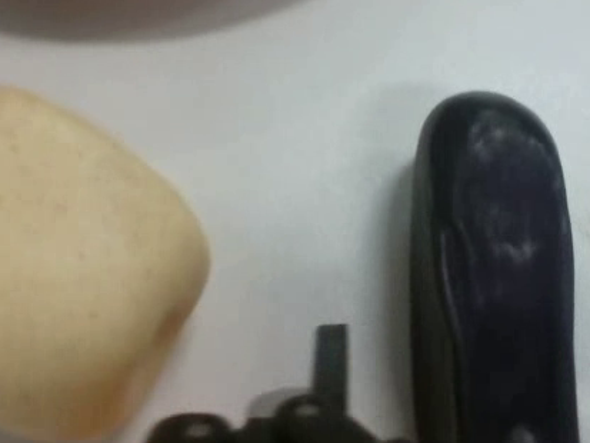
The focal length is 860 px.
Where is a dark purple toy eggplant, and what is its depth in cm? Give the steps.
Position in the image: (492, 249)
Opposite edges: (412, 300), (572, 291)
Size in the image = sqrt((572 - 412)**2 + (300 - 291)**2) = 160 px
Actual size ~ 4.2 cm
Depth = focal length * actual size / size in the image = 860 * 4.2 / 160 = 22.6 cm
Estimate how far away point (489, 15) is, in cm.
26.7
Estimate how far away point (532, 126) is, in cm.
22.9
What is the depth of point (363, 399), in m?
0.232
